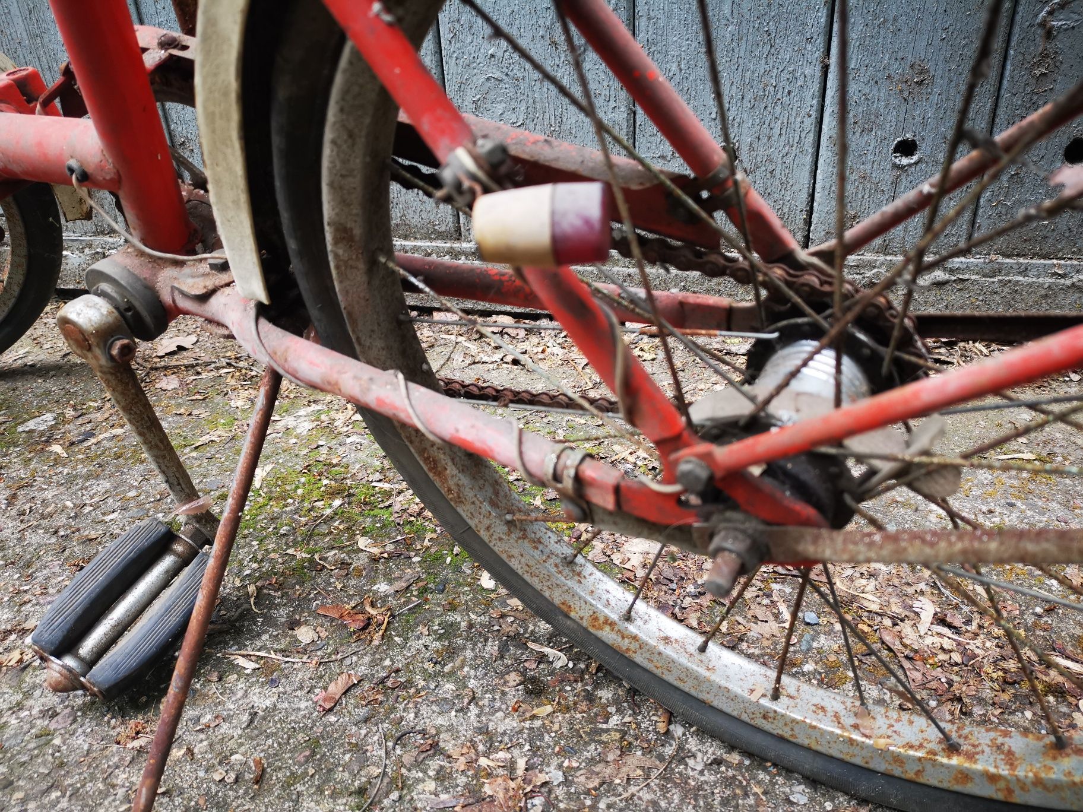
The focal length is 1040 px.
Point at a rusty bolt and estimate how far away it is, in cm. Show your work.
Pixel: (730, 560)
Endpoints: (713, 595), (744, 533)
Size in pixels = sqrt((744 - 713)^2 + (595 - 533)^2) = 69 px
Actual size ≈ 2.5 cm
Distance = focal length * actual size / size in pixels = 1040 * 2.5 / 69 = 37.7 cm
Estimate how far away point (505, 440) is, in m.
0.396
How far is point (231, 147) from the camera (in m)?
0.406
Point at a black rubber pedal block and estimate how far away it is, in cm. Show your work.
Pixel: (148, 634)
Endpoints: (98, 695), (209, 557)
Size in pixels = sqrt((209 - 98)^2 + (695 - 557)^2) = 177 px
Actual size ≈ 9.2 cm
Distance = focal length * actual size / size in pixels = 1040 * 9.2 / 177 = 54.1 cm
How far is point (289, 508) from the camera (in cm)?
67.6
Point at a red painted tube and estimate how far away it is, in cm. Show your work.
Pixel: (522, 295)
Endpoints: (395, 260), (756, 322)
Size in pixels = sqrt((756 - 395)^2 + (322 - 260)^2) = 366 px
Actual size ≈ 17.1 cm
Distance = focal length * actual size / size in pixels = 1040 * 17.1 / 366 = 48.6 cm
